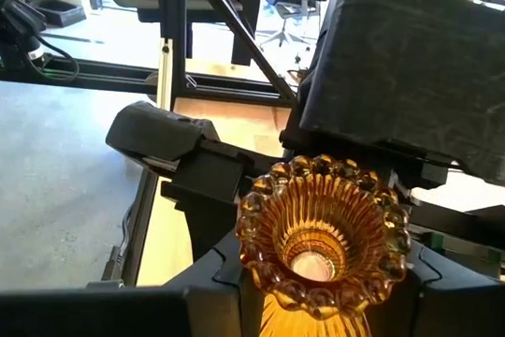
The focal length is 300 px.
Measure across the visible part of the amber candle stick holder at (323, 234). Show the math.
Real size ≈ 3.6 cm
Edge pixels: (239, 245), (410, 245)
Apparent size = 410 − 239 = 171 px
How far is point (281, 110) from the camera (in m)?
0.616
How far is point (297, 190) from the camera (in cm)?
7.0
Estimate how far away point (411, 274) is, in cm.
6.2
